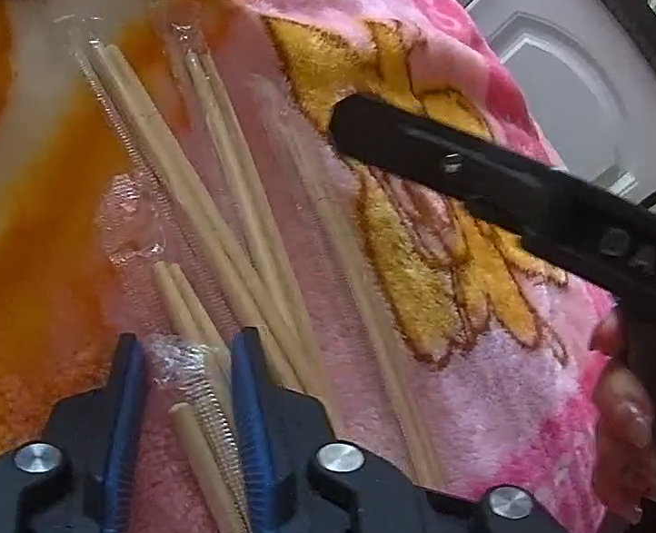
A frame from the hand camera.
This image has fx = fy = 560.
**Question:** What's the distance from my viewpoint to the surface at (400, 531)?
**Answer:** The depth is 6.6 centimetres.

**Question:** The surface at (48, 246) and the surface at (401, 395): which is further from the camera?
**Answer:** The more distant is the surface at (401, 395).

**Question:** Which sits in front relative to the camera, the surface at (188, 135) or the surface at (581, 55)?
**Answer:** I'd say the surface at (188, 135).

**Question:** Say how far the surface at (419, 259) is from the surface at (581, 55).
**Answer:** 59.8 centimetres

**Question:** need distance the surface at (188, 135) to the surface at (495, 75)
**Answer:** That's roughly 31.1 centimetres.

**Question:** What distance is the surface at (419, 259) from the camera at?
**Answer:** 22.0 centimetres.

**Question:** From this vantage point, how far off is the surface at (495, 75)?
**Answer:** I'd estimate 39.9 centimetres.

